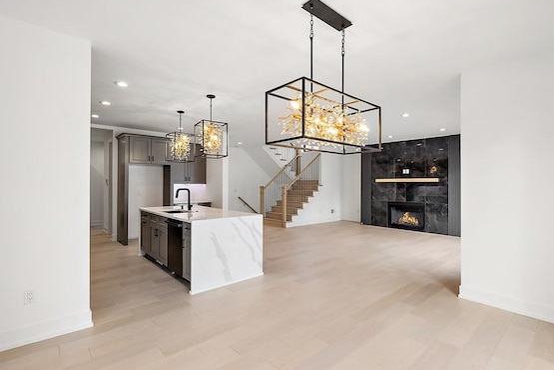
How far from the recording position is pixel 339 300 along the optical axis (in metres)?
3.39

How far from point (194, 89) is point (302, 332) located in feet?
11.4

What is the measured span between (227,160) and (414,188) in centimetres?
548

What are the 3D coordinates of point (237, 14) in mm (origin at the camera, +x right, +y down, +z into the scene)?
(-321, -1387, 2375)

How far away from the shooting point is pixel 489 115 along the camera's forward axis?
329 cm

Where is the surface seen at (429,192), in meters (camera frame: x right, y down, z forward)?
(4.36, 0.21, 8.09)

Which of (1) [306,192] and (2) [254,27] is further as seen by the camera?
(1) [306,192]

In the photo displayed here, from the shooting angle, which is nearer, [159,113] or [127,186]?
[159,113]

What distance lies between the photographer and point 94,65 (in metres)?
3.44

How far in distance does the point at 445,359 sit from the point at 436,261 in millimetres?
3218

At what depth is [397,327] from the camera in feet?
8.97

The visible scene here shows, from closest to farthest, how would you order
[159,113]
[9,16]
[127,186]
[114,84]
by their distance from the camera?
[9,16] < [114,84] < [159,113] < [127,186]

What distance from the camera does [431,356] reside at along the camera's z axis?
2256 millimetres

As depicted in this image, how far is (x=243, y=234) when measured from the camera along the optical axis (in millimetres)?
4208

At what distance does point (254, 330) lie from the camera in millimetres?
2725

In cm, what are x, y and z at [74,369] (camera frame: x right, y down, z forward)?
(-149, 136, 219)

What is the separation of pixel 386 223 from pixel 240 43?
7.73m

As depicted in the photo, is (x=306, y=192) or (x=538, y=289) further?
(x=306, y=192)

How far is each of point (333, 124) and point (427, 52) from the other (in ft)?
5.29

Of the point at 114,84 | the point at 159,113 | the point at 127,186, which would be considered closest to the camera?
the point at 114,84

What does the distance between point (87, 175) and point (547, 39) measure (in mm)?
4591

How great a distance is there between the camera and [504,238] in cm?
317

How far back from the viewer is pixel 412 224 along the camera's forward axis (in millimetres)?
8468
